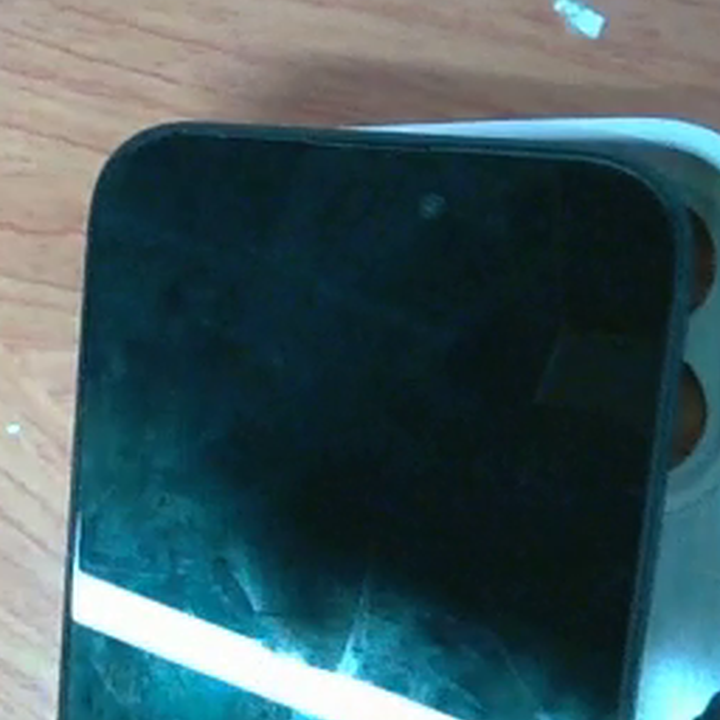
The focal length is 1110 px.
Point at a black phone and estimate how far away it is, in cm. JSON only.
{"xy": [381, 361], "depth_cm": 12.5}
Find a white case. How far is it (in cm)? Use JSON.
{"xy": [712, 577], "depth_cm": 12.8}
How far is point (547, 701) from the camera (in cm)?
12.0
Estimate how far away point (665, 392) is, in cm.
11.4
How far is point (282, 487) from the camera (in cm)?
13.1
